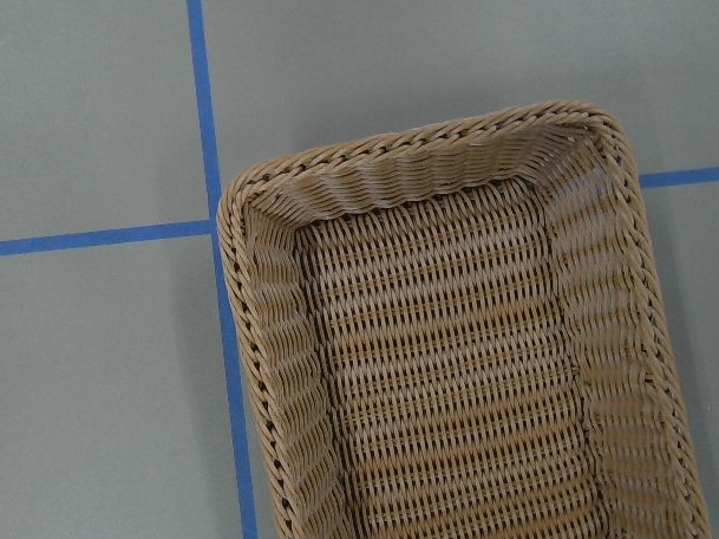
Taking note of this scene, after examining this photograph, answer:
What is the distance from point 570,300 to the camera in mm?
368

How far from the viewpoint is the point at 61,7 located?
0.384 m

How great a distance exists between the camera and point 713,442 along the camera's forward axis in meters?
0.381

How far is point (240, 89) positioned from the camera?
0.385m

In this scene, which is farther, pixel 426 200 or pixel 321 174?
pixel 426 200

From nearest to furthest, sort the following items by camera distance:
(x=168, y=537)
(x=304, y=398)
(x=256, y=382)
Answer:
(x=256, y=382)
(x=304, y=398)
(x=168, y=537)

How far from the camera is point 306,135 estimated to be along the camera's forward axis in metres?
0.386

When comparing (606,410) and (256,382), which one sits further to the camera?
(606,410)

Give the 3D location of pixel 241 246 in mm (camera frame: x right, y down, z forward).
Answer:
(-68, -13, 317)

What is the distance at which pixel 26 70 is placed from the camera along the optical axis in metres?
0.383

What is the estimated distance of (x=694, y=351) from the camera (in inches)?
15.11

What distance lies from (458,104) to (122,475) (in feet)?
1.144

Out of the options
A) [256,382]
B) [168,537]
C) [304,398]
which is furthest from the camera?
[168,537]

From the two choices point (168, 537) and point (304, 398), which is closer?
point (304, 398)

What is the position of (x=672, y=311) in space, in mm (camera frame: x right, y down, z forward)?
(221, 30, 384)

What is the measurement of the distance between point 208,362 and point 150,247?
0.089 metres

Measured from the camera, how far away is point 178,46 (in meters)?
0.385

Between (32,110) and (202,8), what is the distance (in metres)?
0.138

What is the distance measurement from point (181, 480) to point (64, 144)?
0.246 metres

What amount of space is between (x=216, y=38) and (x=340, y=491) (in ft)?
1.059

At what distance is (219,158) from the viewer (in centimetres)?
38.4

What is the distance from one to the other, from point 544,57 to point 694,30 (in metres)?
0.112

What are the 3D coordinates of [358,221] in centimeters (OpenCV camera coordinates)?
(-0.1, -3.3, 37.5)
